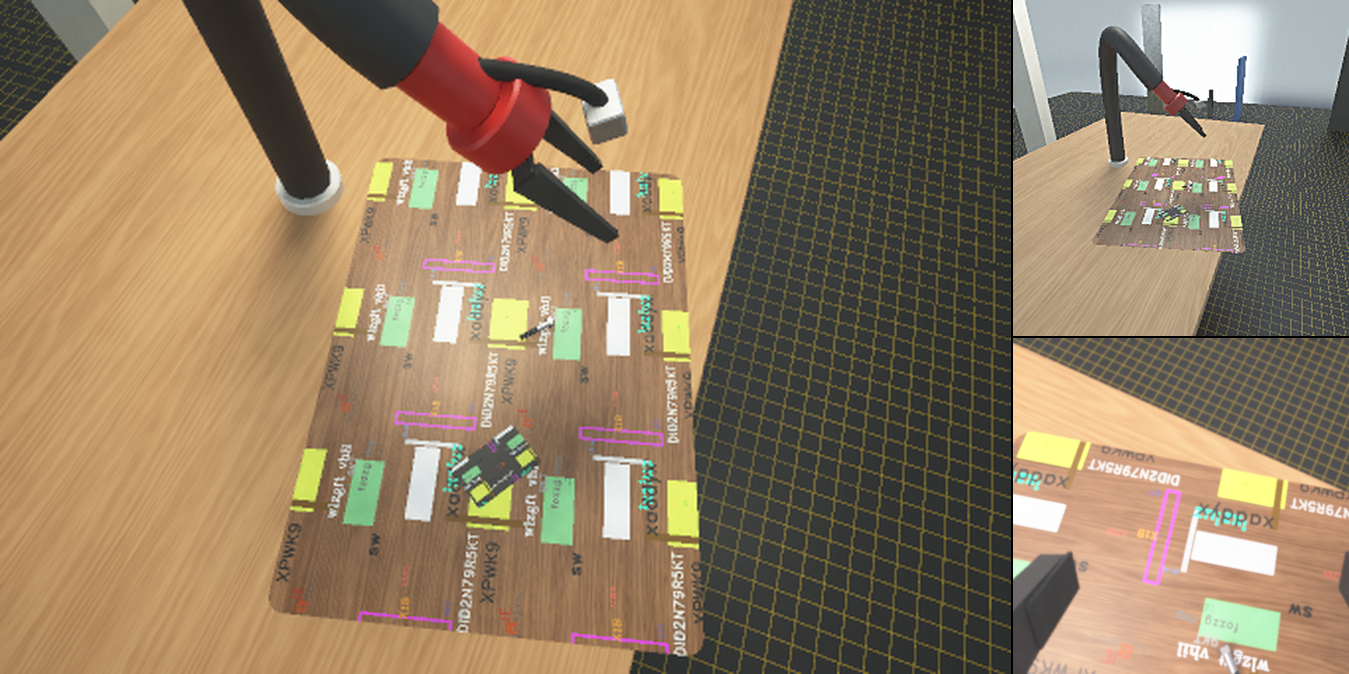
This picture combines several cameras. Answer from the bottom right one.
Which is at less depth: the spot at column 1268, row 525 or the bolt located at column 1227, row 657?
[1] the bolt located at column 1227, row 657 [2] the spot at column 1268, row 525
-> 1
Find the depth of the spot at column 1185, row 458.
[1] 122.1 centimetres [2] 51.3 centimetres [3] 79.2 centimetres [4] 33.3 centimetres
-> 4
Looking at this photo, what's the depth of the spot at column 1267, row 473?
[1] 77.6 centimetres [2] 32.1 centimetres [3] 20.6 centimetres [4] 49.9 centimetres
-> 2
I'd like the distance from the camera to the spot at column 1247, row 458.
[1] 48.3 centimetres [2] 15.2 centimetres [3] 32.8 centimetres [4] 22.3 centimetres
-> 3
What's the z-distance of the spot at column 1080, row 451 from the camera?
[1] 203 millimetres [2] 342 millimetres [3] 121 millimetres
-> 2
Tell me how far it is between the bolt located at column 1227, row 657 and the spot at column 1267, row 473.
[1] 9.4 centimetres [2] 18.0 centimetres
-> 2
